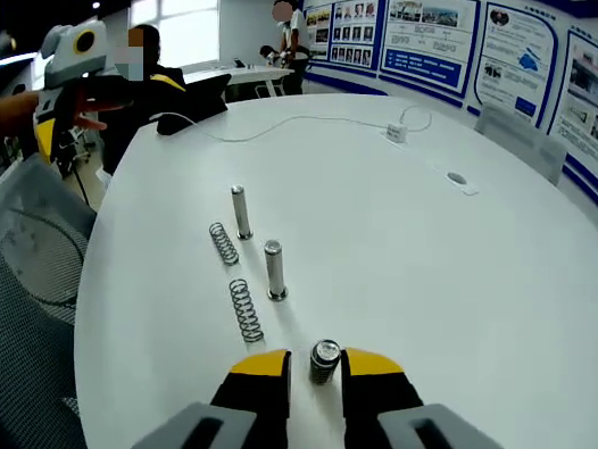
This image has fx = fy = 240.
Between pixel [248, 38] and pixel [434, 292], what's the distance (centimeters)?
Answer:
They're about 493.2 centimetres apart.
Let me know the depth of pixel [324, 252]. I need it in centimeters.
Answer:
I'd estimate 23.0 centimetres.
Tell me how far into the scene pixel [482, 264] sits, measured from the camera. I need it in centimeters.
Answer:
The depth is 21.6 centimetres.
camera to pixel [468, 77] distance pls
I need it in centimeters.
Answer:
Depth: 141.5 centimetres.
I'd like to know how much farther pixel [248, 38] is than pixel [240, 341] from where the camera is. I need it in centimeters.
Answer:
325.3 centimetres.
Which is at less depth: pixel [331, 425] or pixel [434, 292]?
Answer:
Pretty sure it's pixel [331, 425].
